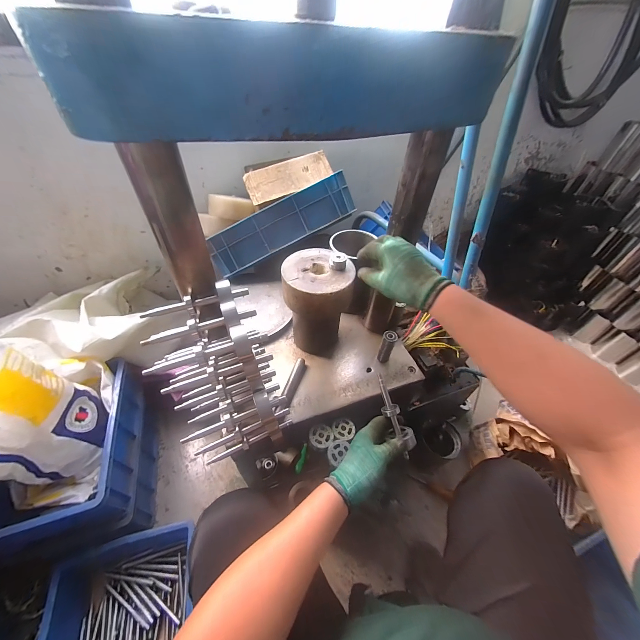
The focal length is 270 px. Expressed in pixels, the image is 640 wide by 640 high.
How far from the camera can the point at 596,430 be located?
0.276 m

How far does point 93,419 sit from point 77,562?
12.38 inches

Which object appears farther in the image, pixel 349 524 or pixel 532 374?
pixel 349 524

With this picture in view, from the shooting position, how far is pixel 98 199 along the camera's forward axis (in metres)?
0.833

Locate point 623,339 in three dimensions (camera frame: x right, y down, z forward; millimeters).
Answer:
(1338, 88, 1204)

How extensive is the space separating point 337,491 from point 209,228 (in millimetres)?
787

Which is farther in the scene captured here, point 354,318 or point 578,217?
point 578,217

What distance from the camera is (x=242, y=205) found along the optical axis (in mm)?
800

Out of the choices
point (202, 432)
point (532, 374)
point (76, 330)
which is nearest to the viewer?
point (532, 374)

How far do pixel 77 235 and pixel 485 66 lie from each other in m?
1.100

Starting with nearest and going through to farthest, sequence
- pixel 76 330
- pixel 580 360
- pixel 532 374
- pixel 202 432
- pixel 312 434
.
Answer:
pixel 580 360
pixel 532 374
pixel 202 432
pixel 312 434
pixel 76 330

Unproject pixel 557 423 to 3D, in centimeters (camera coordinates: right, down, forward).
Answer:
(26.4, 11.5, 30.3)

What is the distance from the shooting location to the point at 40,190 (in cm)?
75.7

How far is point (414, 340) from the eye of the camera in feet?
2.591

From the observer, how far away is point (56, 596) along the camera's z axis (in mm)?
583

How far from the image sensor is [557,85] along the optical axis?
3.520 ft

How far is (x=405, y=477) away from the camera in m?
0.849

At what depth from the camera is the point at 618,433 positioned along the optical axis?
265 millimetres

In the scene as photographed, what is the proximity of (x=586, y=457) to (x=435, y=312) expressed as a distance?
21.9 centimetres

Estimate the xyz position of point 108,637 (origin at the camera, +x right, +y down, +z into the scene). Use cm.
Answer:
(-48.1, 72.4, 62.2)

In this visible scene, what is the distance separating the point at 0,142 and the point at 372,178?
1.098 metres

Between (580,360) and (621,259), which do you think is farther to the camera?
(621,259)

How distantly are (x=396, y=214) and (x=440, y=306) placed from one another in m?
0.217
